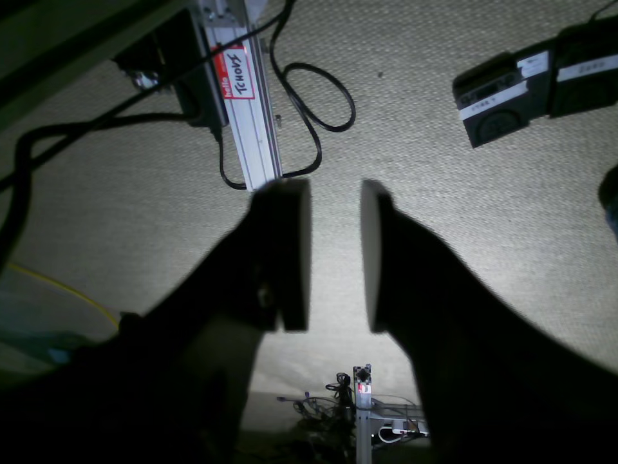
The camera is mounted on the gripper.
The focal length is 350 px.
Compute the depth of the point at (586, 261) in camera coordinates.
78.9 cm.

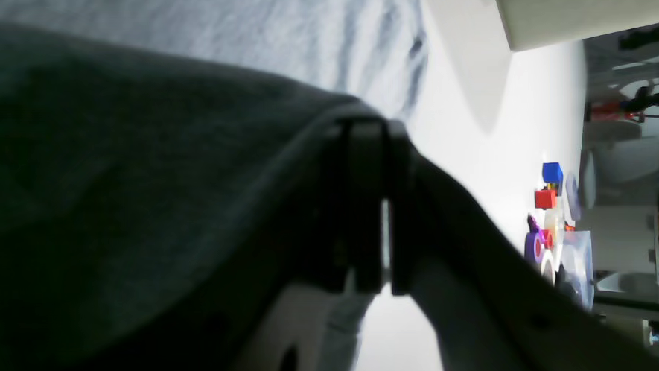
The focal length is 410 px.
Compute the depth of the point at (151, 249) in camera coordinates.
15.4 cm.

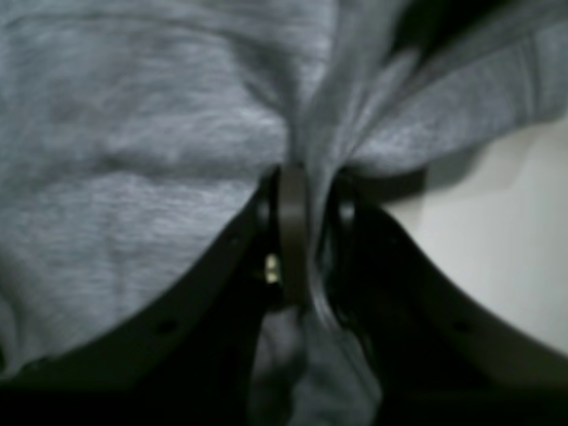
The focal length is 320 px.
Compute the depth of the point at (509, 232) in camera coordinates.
10.6 cm.

